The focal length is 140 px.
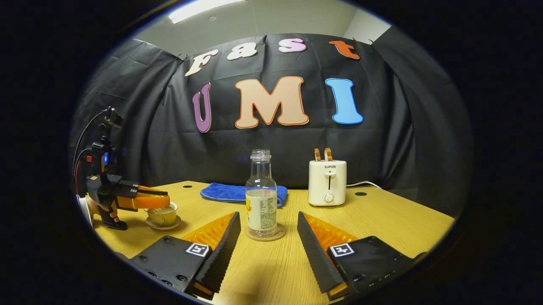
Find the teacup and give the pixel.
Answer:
[163,217]

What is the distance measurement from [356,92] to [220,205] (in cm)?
84.3

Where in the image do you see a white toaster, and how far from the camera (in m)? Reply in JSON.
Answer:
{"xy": [326, 182], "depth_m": 0.378}

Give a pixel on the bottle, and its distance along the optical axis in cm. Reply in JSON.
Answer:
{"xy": [260, 198], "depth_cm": 22.3}

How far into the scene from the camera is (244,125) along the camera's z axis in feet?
2.184

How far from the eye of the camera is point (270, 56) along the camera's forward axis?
625mm

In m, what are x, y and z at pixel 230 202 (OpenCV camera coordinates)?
(-0.147, 0.189, 0.439)

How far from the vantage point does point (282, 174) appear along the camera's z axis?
644 mm

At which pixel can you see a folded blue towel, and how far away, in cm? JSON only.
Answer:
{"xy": [225, 191], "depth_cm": 48.8}

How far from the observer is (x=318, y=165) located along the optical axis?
1.291 ft

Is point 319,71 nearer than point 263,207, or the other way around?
point 263,207

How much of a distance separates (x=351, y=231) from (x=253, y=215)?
21.6cm

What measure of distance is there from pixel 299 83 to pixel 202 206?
750 millimetres

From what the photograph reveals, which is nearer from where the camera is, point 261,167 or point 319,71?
point 261,167

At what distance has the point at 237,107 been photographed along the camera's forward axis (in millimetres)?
674

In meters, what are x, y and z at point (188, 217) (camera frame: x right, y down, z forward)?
(-0.230, 0.193, 0.281)

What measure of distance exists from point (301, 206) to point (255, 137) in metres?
0.425

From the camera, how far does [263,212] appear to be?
0.224m

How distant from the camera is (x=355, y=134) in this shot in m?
0.550

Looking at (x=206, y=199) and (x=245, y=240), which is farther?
(x=206, y=199)

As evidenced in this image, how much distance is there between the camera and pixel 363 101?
527mm
